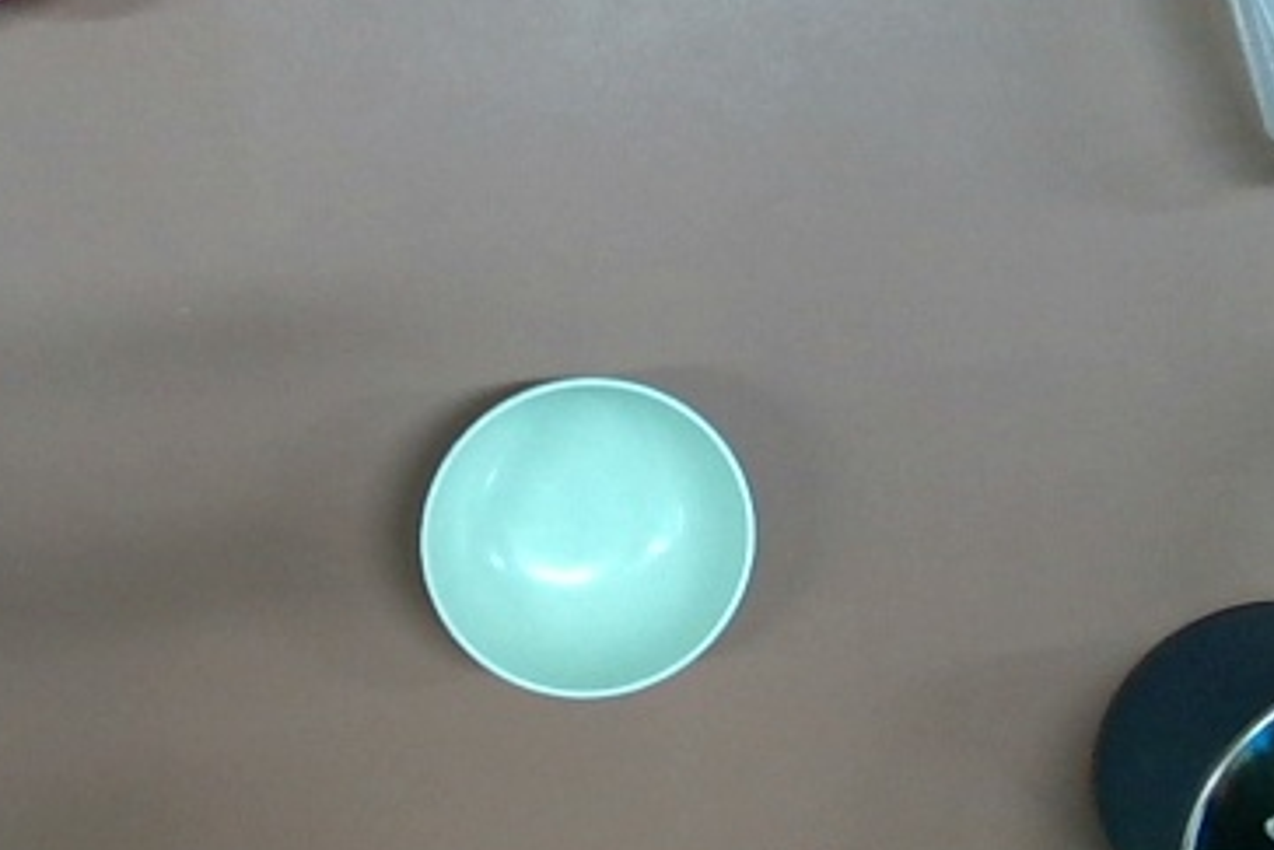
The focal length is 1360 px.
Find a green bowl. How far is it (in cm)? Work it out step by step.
Location: (586, 522)
Edges: (472, 654), (705, 421)
Apparent span = √((705 - 472)² + (654 - 421)²) = 330 px
Physical span ≈ 13.9 cm
Depth = focal length × physical span / apparent span = 1360 × 13.9 / 330 = 57.3 cm
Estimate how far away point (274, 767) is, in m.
0.622
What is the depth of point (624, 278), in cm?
57.9
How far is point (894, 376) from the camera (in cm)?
58.9
